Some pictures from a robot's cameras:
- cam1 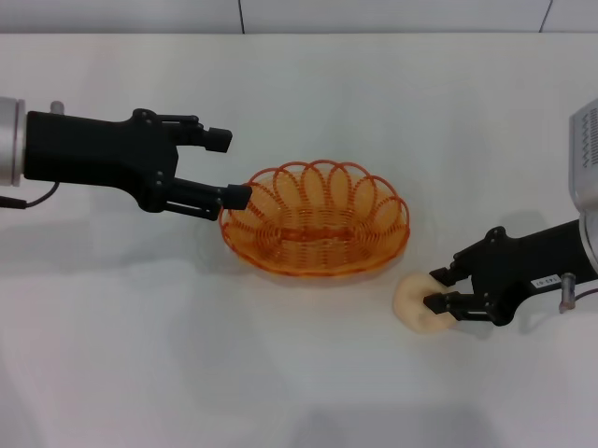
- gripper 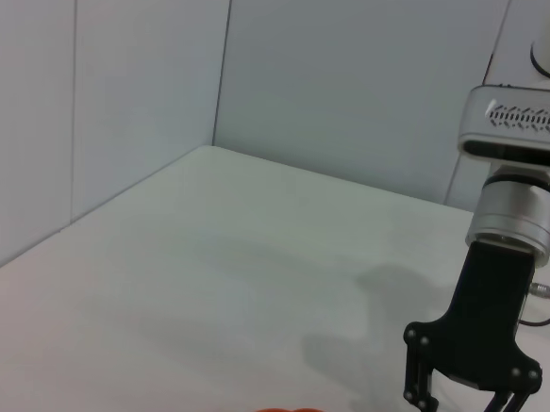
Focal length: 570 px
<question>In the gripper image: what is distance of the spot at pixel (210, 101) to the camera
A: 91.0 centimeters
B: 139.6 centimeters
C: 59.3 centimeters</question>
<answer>A: 91.0 centimeters</answer>
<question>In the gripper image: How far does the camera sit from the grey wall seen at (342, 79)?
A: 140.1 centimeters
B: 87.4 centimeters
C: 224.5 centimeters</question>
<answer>B: 87.4 centimeters</answer>
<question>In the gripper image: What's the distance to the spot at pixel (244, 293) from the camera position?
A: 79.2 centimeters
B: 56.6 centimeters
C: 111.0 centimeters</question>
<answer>B: 56.6 centimeters</answer>
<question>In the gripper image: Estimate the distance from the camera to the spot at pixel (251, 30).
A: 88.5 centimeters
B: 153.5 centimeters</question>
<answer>A: 88.5 centimeters</answer>
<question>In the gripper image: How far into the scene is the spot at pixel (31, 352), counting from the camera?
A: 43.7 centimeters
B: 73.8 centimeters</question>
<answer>A: 43.7 centimeters</answer>
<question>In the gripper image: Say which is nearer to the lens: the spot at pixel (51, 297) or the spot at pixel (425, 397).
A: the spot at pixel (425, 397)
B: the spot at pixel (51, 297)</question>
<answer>A: the spot at pixel (425, 397)</answer>
